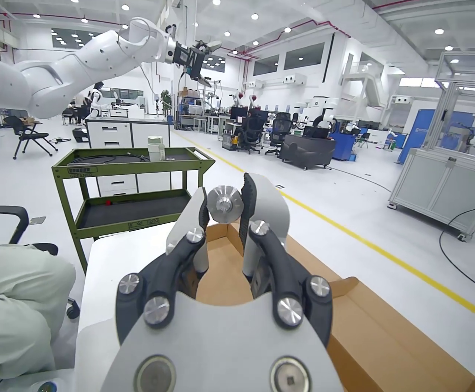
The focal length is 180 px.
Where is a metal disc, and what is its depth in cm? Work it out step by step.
Pixel: (225, 202)
Opposite edges: (218, 186), (231, 222)
Size in the image = sqrt((231 - 218)^2 + (222 - 186)^2) = 38 px
Real size: about 2.6 cm
Distance = focal length * real size / size in the image = 180 * 2.6 / 38 = 12.3 cm
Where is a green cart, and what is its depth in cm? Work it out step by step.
Pixel: (104, 215)
Opposite edges: (66, 218), (191, 147)
Size in the image = sqrt((191 - 66)^2 + (218 - 147)^2) = 144 px
Real size: about 75.1 cm
Distance = focal length * real size / size in the image = 180 * 75.1 / 144 = 93.9 cm
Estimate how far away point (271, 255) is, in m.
0.078
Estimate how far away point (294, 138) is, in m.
3.874
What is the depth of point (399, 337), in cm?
36.9
